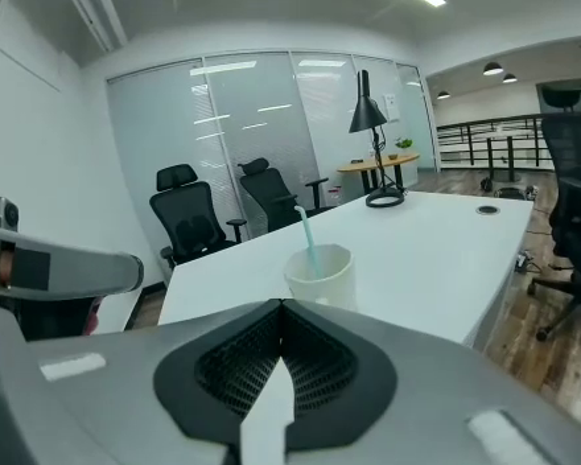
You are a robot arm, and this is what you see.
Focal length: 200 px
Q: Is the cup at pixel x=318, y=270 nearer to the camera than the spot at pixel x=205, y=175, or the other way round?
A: The cup at pixel x=318, y=270 sits closer.
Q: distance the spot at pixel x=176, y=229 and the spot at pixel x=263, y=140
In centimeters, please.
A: That's roughly 133.0 centimeters.
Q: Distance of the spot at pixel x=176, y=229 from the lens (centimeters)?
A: Around 145.5 centimeters.
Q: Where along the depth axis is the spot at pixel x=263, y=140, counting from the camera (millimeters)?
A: Its depth is about 2072 millimeters.
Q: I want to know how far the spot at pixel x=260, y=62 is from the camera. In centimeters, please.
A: The depth is 180.9 centimeters.
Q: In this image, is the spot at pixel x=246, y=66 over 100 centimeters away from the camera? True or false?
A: True
